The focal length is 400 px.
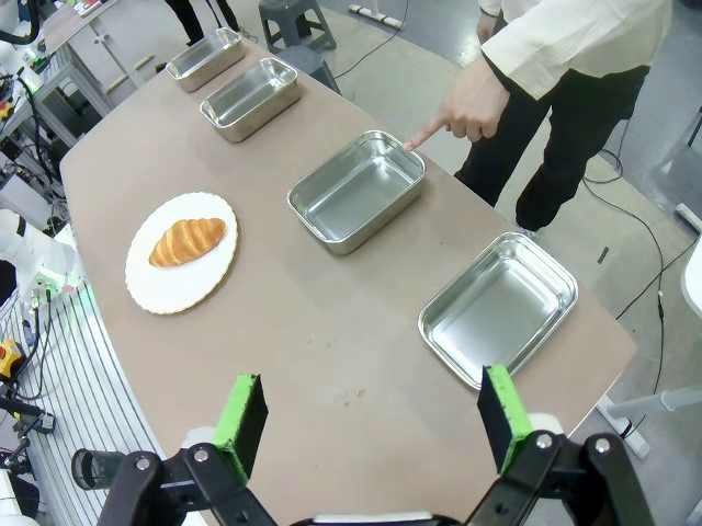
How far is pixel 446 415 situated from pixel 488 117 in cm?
38.1

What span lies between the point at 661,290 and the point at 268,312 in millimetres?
1441

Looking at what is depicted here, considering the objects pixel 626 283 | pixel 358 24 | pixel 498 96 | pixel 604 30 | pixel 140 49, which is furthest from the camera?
pixel 140 49

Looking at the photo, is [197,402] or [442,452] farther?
[197,402]

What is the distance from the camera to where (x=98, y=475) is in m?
0.528

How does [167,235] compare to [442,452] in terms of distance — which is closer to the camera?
[442,452]

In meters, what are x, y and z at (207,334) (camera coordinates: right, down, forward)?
(-0.209, 0.093, 0.546)

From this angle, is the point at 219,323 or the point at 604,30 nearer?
the point at 604,30

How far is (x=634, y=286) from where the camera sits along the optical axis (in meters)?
1.221

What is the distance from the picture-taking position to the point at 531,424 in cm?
9.7

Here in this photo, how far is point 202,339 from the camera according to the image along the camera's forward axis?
0.545m

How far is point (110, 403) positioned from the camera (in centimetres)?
69.2

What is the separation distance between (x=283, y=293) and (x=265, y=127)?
0.340 meters

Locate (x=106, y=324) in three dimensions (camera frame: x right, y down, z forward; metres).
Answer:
(-0.422, 0.093, 0.592)

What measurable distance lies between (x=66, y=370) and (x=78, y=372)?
0.047 meters

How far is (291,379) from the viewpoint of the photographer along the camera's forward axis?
0.497 metres

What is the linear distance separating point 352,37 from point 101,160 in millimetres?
1725

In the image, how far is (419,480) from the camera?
41.7 cm

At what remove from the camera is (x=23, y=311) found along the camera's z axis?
83.6 centimetres

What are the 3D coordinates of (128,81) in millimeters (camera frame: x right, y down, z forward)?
(-1439, -1224, 2082)

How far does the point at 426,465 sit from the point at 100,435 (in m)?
0.668

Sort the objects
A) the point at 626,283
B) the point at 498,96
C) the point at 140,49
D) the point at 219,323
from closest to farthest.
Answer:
1. the point at 498,96
2. the point at 219,323
3. the point at 626,283
4. the point at 140,49

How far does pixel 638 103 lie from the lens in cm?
156.6
